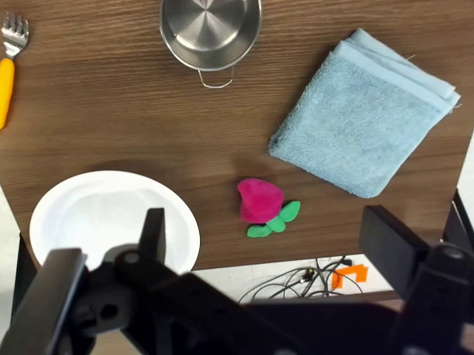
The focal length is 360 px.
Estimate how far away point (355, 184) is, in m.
0.464
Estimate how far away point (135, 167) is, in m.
0.481
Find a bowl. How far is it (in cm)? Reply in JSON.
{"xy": [98, 212], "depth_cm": 49.5}
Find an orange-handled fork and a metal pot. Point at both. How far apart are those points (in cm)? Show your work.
Orange-handled fork: at (0, 93), depth ≈ 41.2 cm
Metal pot: at (211, 32), depth ≈ 38.6 cm
Difference across the image ≈ 24.6 cm
Depth difference = 41.2 - 38.6 = 2.6 cm
Distance = √(difference across the image² + depth difference²) = √(24.6² + 2.6²) = 24.7 cm
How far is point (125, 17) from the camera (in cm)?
38.8
